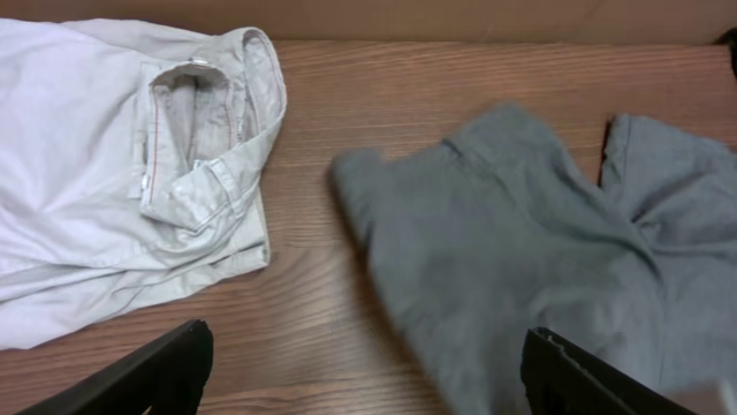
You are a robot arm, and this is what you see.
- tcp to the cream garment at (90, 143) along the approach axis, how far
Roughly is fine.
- 10 inches
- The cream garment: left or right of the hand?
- left
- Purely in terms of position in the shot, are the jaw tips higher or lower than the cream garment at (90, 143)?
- lower
